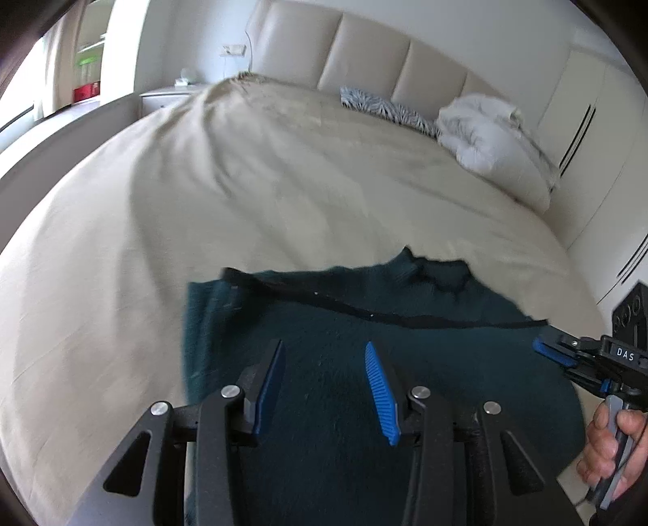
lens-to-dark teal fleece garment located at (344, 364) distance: 0.167 m.
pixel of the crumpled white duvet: (486, 130)
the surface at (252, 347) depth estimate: 0.154 m.
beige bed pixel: (203, 182)
